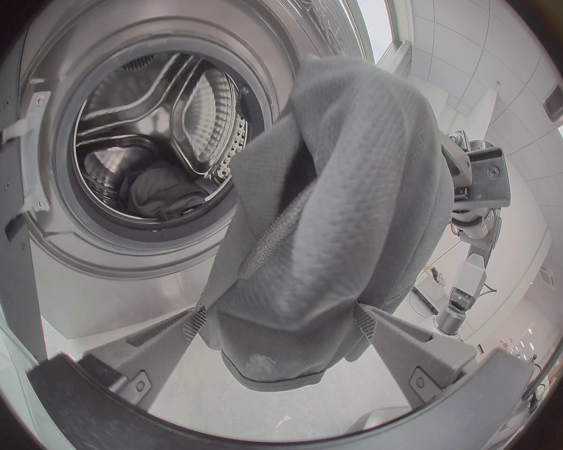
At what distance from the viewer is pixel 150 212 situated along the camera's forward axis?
0.236 meters

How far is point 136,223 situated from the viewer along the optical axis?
8.75 inches

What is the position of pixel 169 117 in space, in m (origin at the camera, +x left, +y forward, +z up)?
(0.283, 0.301, 0.278)

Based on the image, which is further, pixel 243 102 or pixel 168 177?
pixel 168 177

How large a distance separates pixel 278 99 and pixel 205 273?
1.359 ft

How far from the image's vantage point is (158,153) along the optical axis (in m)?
0.346

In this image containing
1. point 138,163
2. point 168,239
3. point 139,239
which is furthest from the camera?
point 138,163

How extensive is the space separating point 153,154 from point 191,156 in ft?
0.393

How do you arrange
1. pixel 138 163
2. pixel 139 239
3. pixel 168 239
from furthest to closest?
1. pixel 138 163
2. pixel 168 239
3. pixel 139 239

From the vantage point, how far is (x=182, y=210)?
274mm

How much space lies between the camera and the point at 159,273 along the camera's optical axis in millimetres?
262

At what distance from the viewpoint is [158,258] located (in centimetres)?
24.4

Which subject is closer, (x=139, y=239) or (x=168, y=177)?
(x=139, y=239)

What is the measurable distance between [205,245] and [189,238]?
0.162 ft

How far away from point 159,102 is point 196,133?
0.463 ft

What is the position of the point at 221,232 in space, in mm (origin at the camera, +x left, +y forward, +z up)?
(129, 327, -15)

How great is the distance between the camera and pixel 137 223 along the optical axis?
22.4cm

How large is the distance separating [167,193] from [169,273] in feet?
0.543

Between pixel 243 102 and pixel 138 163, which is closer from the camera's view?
pixel 243 102

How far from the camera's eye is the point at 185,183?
0.981 ft

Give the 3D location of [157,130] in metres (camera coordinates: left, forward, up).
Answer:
(0.318, 0.306, 0.247)

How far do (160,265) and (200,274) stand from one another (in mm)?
125

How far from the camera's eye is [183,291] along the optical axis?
1.188 ft
